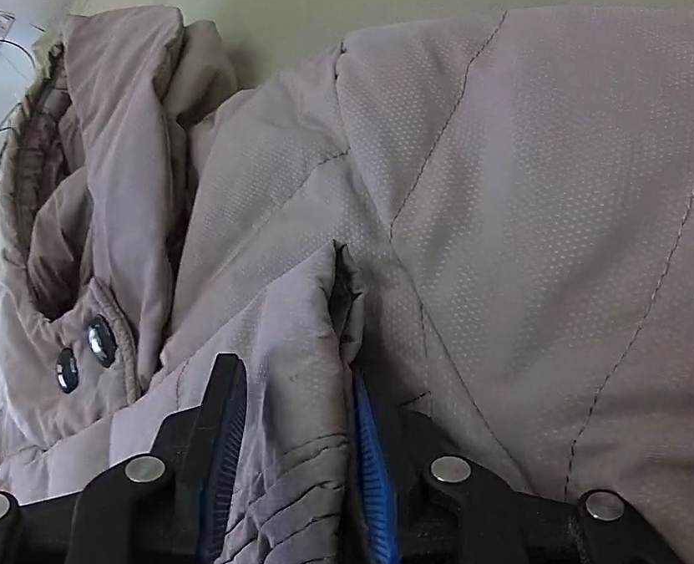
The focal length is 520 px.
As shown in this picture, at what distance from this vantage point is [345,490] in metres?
0.099

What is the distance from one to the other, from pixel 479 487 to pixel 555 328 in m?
0.037

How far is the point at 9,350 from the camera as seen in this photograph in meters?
0.280

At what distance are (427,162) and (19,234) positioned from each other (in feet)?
1.075

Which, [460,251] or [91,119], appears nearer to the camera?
[460,251]

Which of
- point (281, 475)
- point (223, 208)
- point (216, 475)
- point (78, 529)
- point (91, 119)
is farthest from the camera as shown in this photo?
point (91, 119)

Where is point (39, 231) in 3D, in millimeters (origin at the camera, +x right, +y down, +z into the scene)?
(-202, -30, 297)

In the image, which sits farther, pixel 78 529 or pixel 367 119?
pixel 367 119

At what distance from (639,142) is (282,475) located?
0.103 metres

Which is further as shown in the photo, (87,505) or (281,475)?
(281,475)

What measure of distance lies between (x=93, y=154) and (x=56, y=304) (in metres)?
0.116

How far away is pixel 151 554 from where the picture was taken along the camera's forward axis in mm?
63

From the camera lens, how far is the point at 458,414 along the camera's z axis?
0.106m

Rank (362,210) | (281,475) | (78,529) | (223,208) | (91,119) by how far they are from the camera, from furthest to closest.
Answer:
1. (91,119)
2. (223,208)
3. (362,210)
4. (281,475)
5. (78,529)

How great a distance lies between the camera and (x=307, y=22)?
0.258m

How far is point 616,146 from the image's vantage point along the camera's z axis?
9.6cm

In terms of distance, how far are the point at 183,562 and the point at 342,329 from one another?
0.069 metres

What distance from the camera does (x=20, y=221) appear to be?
0.331 m

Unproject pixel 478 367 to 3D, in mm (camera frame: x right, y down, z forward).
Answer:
(28, 18, 106)

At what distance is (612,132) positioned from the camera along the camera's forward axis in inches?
3.85

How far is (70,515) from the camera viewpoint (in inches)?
2.69

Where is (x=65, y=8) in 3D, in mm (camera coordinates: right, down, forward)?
(-903, -880, 1320)

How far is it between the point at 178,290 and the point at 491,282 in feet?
0.425
